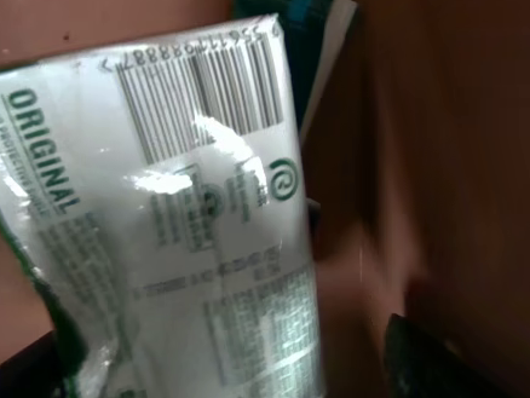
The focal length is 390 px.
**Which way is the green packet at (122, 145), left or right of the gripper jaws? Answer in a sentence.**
To bring the tool in line with the green packet at (122, 145), nudge it left.

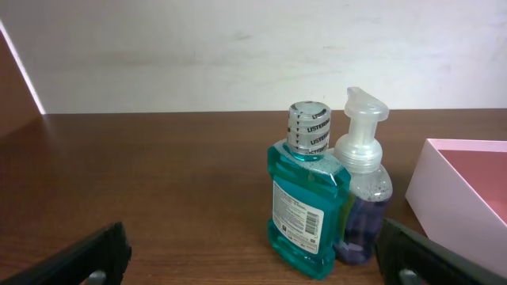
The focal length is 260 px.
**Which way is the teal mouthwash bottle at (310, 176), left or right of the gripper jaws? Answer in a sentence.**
To bring the tool in line with the teal mouthwash bottle at (310, 176), nudge it right.

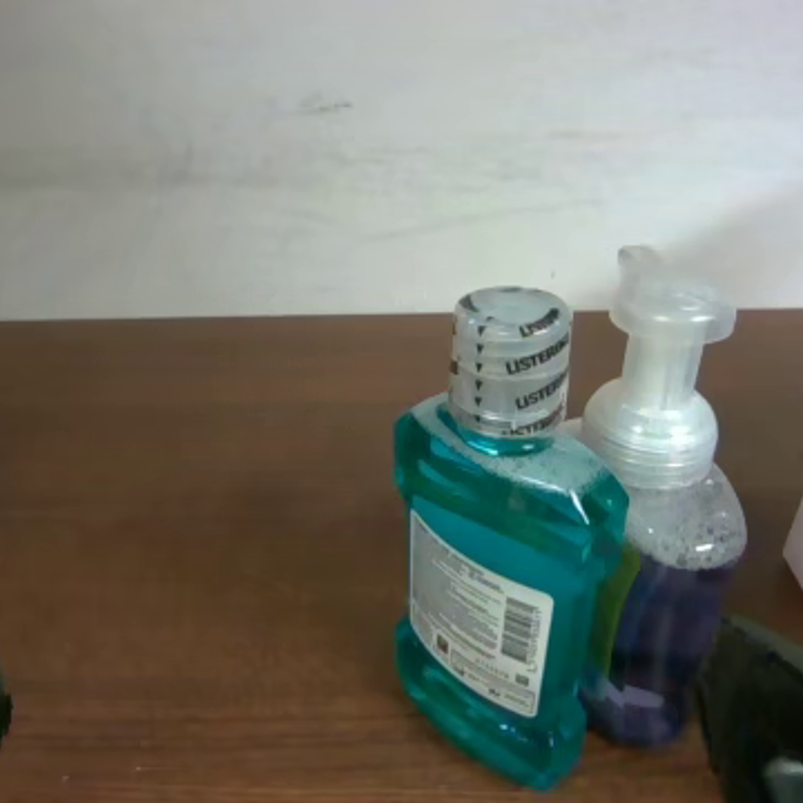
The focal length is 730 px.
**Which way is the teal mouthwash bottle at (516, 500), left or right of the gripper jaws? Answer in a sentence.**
To bring the tool in line with the teal mouthwash bottle at (516, 500), nudge it right.

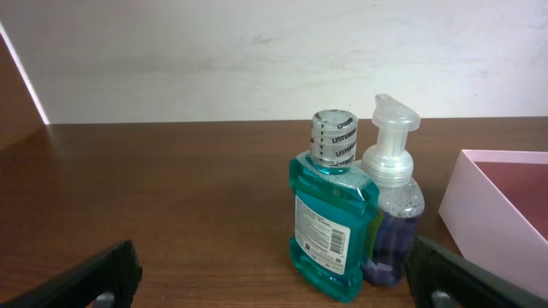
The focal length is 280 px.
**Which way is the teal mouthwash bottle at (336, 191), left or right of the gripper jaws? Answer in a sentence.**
To bring the tool in line with the teal mouthwash bottle at (336, 191), nudge it right.

